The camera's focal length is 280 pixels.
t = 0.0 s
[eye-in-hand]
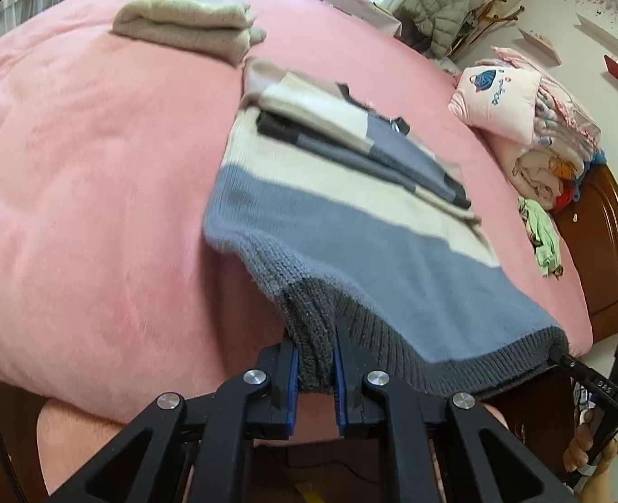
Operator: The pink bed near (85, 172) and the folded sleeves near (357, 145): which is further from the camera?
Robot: the folded sleeves
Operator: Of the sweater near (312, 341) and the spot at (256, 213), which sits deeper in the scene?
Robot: the spot at (256, 213)
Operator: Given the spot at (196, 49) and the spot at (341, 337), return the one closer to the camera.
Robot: the spot at (341, 337)
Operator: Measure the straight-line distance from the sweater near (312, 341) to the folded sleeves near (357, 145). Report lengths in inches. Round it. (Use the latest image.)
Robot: 11 inches
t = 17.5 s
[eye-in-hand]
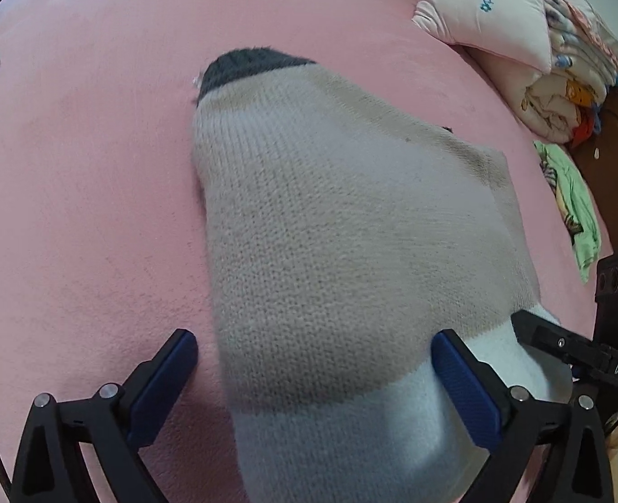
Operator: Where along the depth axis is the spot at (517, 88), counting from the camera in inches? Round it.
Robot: 19 inches
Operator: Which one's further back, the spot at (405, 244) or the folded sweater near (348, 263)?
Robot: the spot at (405, 244)
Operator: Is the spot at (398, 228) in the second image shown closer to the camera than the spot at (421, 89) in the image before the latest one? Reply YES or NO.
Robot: YES
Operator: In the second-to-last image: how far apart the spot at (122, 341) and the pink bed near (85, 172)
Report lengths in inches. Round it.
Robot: 5 inches
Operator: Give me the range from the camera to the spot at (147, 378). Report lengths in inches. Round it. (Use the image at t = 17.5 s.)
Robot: 3 inches
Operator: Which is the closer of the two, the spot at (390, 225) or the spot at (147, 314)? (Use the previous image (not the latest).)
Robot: the spot at (147, 314)
